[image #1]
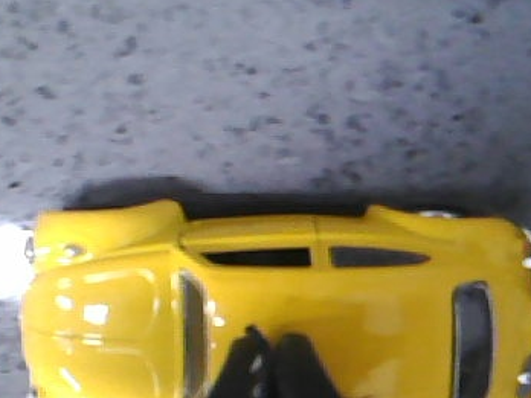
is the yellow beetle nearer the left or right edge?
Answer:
Right
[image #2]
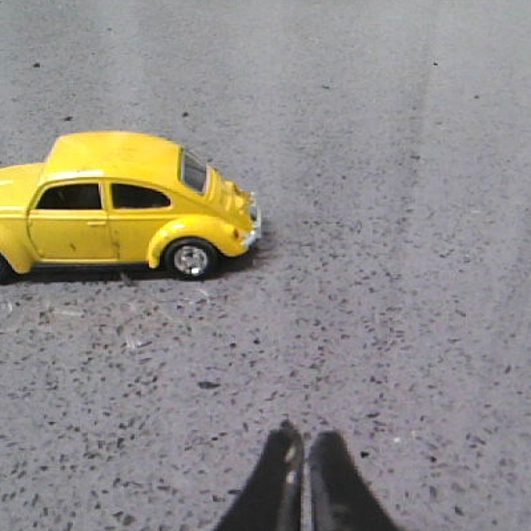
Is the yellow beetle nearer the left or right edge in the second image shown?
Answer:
Left
